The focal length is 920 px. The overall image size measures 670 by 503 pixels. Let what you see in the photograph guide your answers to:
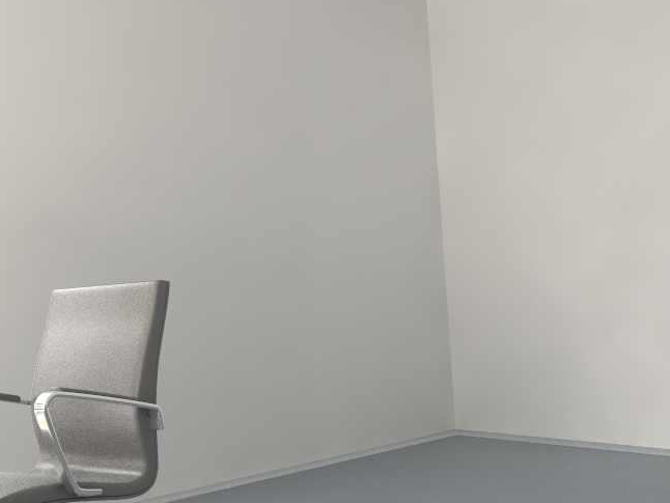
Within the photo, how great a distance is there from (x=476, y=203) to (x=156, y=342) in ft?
11.3

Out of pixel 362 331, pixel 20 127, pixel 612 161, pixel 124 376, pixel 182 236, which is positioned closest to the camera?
pixel 124 376

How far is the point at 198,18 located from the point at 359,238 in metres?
1.54

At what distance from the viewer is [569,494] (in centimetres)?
406

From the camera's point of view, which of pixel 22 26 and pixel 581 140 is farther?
pixel 581 140

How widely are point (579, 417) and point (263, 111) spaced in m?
2.45

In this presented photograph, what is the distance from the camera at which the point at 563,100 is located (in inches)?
206

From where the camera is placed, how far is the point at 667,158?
4.77m

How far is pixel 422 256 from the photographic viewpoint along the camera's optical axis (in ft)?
19.0

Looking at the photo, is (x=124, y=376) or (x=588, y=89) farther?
(x=588, y=89)

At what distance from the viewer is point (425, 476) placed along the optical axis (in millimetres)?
4631

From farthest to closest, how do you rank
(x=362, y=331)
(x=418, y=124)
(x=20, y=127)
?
(x=418, y=124) > (x=362, y=331) > (x=20, y=127)

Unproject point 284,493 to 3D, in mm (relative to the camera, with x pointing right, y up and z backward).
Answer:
(-247, -1187, -4455)

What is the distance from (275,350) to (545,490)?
1.61 meters

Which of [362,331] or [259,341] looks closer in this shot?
[259,341]

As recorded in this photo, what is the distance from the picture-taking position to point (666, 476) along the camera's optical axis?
4.28 m

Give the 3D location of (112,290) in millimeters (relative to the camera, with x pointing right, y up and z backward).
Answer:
(-665, -118, -2734)

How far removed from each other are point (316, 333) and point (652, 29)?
238 centimetres

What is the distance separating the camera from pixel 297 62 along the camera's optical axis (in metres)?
5.23

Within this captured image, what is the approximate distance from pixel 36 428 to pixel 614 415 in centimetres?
333

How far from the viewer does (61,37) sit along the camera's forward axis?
4296 millimetres

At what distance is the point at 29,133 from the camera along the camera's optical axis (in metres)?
4.15

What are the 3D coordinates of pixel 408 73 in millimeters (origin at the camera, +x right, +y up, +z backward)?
(455, 1109, -5823)
